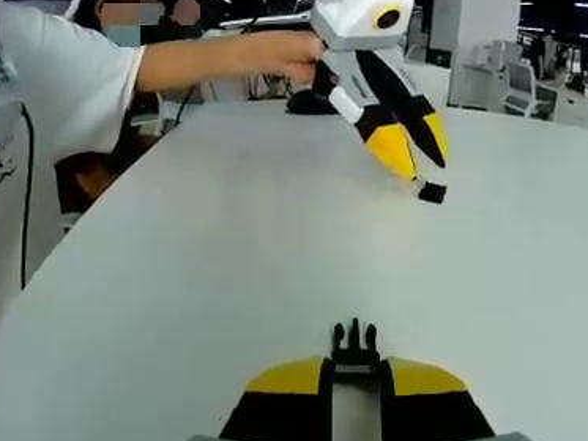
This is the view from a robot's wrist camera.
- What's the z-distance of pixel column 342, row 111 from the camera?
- About 27.1 centimeters.
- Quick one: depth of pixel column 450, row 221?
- Maybe 23.0 centimeters.
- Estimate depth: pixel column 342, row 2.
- About 23.5 centimeters.
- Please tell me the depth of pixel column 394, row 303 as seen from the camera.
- Close to 16.2 centimeters.
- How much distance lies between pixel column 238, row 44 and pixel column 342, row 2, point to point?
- Straight line: 13.4 centimeters.
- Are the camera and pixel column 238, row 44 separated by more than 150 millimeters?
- Yes
